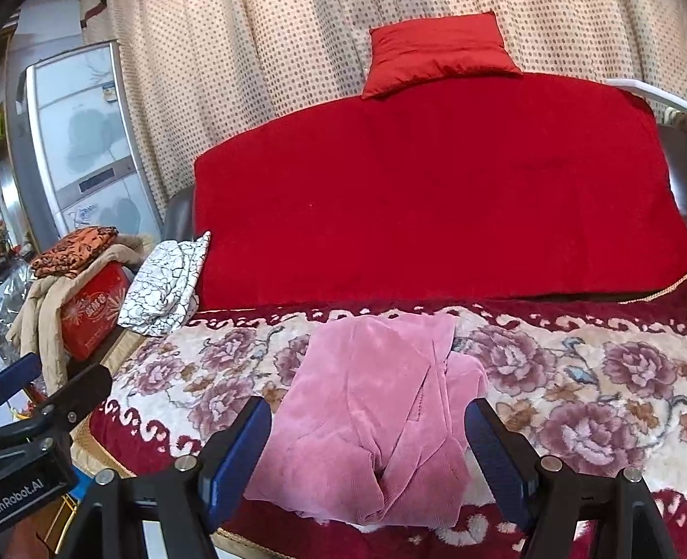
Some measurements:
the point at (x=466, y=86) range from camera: 22.7 in.
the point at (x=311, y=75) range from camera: 34.2 in.
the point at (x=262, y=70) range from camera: 34.7 in.
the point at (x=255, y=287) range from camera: 30.3 in.
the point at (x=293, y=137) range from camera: 30.6 in.
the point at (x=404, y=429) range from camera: 10.1 in.
